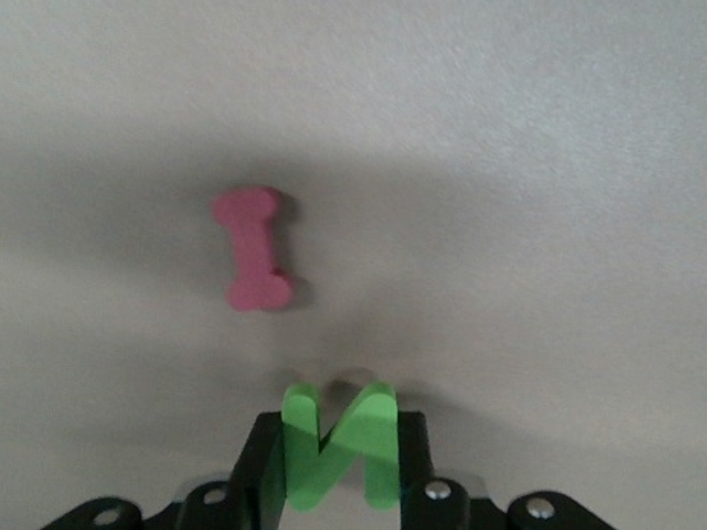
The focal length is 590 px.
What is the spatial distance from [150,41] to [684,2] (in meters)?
0.14

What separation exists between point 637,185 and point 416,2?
77 millimetres

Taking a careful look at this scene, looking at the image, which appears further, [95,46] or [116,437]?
[116,437]

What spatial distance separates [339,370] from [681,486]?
10.5 centimetres

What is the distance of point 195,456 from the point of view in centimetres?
17.5

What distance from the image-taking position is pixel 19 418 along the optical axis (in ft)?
0.58

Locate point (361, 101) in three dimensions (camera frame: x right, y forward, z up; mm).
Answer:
(2, 155, 44)

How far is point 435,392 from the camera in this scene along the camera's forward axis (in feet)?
0.55

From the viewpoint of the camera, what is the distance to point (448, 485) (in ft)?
0.39

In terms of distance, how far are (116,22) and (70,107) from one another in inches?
1.02

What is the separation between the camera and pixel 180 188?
161 mm

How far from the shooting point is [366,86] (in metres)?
0.15

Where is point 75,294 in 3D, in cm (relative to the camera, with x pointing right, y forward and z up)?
(-7.7, 16.8, -0.8)

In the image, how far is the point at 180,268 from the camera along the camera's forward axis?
0.17 m

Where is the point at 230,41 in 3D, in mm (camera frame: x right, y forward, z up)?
(-32, 153, 59)

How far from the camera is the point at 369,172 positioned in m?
0.16

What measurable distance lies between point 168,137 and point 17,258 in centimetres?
5.5

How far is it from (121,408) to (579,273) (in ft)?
0.44

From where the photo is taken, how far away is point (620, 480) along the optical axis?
171 millimetres
